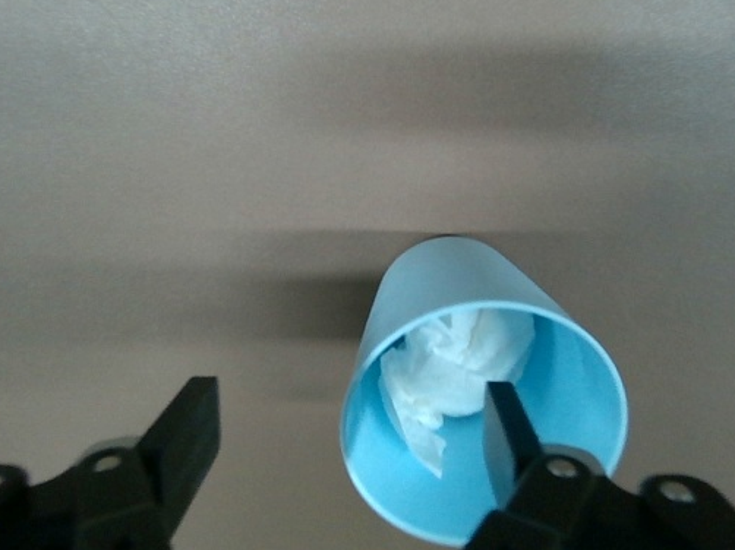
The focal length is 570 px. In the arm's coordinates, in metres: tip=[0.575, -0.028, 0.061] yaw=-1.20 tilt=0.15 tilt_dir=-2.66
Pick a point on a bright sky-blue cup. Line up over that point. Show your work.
Bright sky-blue cup: at (573, 394)
Spot straight below the gripper: (351, 421)
Offset right in the image ≈ 0.069 m
Offset up in the image ≈ 0.000 m
Image right, in the arm's axes = (cos(yaw), sin(yaw)) = (cos(-1.20), sin(-1.20)) = (0.362, -0.932)
Image up, in the arm's axes = (-sin(yaw), cos(yaw)) = (0.932, 0.362)
Move = offset right * image right + offset up * image up = 0.069 * (0.362, -0.932) + 0.000 * (0.932, 0.362) = (0.025, -0.064) m
Target = tip + move = (0.575, -0.028) + (0.025, -0.064) = (0.600, -0.092) m
Distance to move = sqrt(0.025^2 + (-0.064)^2) = 0.069 m
Already lined up (within 0.02 m)? 0.069 >= 0.02, so no
